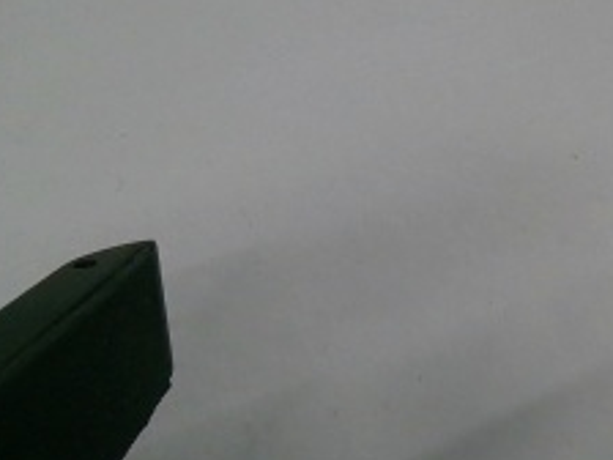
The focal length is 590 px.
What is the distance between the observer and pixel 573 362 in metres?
0.12

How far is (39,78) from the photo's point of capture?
0.519 ft

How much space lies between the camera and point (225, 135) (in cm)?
15.1

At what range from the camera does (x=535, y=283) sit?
0.13 m

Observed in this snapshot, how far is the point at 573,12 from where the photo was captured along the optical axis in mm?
182

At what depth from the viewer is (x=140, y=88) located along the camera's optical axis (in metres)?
0.16

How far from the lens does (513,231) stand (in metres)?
0.14

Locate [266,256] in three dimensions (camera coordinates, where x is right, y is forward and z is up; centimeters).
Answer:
(-0.8, 13.5, -0.6)

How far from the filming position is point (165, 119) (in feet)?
0.50

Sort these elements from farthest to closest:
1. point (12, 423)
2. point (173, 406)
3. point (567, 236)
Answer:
1. point (567, 236)
2. point (173, 406)
3. point (12, 423)

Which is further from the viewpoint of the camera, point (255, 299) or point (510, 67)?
point (510, 67)

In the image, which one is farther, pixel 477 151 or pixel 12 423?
pixel 477 151

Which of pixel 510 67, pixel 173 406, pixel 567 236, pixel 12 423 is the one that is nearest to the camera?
pixel 12 423

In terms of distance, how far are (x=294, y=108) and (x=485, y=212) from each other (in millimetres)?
56

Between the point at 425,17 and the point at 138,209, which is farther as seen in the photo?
the point at 425,17

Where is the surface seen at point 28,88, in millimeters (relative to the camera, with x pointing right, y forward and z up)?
(-65, 156, 34)

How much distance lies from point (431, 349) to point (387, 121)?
0.06 meters

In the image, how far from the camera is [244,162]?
0.484 ft

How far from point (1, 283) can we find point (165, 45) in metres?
0.07

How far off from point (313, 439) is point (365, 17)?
0.12 m

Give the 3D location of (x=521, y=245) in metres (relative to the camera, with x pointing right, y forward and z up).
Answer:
(0.052, 0.138, -0.004)

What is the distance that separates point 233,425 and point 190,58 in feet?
0.32

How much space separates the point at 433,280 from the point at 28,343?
88 mm
